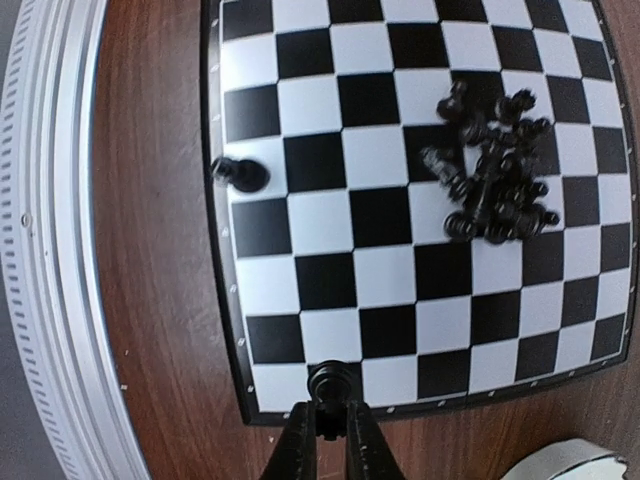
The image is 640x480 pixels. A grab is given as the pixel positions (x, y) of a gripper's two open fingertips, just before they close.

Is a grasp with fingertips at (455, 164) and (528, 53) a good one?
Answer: No

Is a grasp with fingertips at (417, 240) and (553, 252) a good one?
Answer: No

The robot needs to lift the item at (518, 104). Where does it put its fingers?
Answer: [[485, 249], [501, 86]]

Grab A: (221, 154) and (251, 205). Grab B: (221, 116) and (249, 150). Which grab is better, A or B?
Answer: A

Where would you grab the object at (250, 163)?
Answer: [[194, 168], [294, 181]]

